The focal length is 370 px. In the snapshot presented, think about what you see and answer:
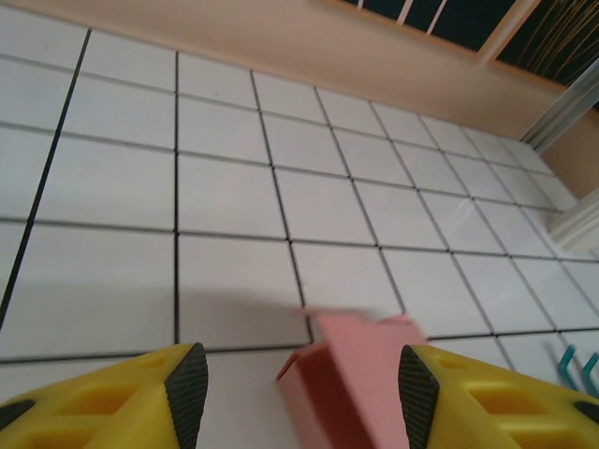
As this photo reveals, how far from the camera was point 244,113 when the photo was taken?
0.45m

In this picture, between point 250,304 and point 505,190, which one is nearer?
point 250,304

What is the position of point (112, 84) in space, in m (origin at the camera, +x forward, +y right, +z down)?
(0.388, -0.195, -0.150)

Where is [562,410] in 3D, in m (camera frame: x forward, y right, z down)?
(0.061, 0.044, 0.031)

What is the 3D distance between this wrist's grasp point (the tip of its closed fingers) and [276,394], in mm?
173

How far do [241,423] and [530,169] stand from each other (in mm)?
678

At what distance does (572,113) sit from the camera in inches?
28.62

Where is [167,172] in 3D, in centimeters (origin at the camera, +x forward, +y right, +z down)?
(33.7, -11.9, -4.9)

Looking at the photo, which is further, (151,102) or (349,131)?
(349,131)

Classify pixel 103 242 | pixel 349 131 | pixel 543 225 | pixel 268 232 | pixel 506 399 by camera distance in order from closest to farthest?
1. pixel 506 399
2. pixel 103 242
3. pixel 268 232
4. pixel 349 131
5. pixel 543 225

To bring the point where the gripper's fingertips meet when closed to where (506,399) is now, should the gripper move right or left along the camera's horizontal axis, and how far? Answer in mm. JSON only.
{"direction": "right", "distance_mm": 39}

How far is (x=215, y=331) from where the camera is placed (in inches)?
10.22

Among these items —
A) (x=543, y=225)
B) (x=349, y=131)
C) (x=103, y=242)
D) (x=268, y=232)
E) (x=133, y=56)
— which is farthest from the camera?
(x=543, y=225)

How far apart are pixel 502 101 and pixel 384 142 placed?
1.123 ft

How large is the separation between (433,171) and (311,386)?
38.2 cm

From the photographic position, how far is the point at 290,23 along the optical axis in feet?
1.69

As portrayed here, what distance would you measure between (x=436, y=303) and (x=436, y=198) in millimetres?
174

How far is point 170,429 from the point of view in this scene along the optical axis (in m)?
0.07

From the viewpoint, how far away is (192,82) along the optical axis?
1.461 ft

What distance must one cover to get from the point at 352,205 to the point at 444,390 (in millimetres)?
347

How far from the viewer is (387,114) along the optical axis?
1.942 ft

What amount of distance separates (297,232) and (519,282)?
0.28 metres

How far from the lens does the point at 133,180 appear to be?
0.32m

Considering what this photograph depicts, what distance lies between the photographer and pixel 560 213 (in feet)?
1.97

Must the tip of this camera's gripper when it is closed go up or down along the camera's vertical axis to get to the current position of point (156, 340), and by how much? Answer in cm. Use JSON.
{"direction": "down", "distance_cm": 4.0}

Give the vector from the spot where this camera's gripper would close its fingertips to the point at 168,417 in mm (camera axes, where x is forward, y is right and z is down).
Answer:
(-22, -26, 3)

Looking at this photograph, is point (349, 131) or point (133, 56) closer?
point (133, 56)
